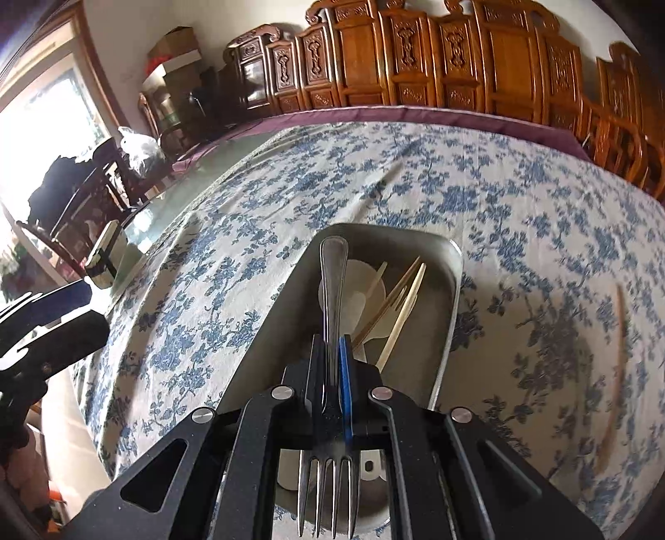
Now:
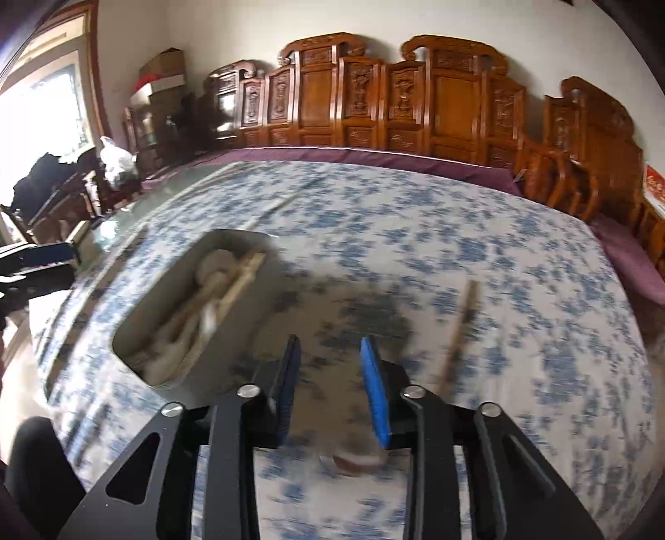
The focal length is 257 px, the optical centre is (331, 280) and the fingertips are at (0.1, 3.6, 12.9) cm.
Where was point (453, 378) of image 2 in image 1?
[621, 402]
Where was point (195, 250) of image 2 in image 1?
[308, 255]
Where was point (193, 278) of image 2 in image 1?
[308, 297]
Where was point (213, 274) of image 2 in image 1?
[349, 297]
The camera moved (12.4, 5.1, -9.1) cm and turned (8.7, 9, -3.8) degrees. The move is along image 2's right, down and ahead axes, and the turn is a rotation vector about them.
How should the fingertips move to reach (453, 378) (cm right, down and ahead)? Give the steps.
In image 1: (621, 402)
Lens distortion: too large to triangulate
Depth ≈ 19.8 cm
Right of the camera ≈ 11.0 cm
Down from the camera ≈ 8.8 cm
From the fingertips = (right, down, depth) − fingertips = (11.0, 8.8, 19.8) − (0.1, 3.6, 12.9) = (10.9, 5.2, 6.9) cm
Would the fingertips close on that exact spot? no
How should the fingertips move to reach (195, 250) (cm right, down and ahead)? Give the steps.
In image 1: (308, 255)
Lens distortion: too large to triangulate
Depth ≈ 29.4 cm
Right of the camera ≈ -17.4 cm
Down from the camera ≈ -3.8 cm
From the fingertips = (right, down, depth) − fingertips = (-17.4, -3.8, 29.4) − (0.1, 3.6, 12.9) = (-17.5, -7.4, 16.5) cm
Would the fingertips close on that exact spot? no
